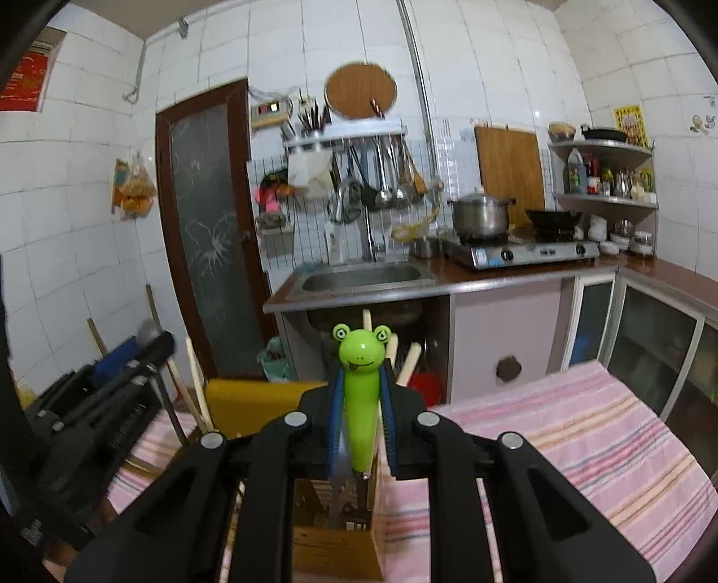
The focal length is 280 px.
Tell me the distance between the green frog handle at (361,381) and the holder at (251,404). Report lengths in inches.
approximately 4.0in
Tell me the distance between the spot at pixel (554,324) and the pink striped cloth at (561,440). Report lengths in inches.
approximately 39.6in
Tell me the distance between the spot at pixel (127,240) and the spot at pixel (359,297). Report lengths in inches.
approximately 60.0in
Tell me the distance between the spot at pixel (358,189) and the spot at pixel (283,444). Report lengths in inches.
approximately 47.7in
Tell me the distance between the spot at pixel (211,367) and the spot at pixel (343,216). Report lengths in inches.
approximately 51.9in
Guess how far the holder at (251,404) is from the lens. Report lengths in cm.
approximately 16.9cm
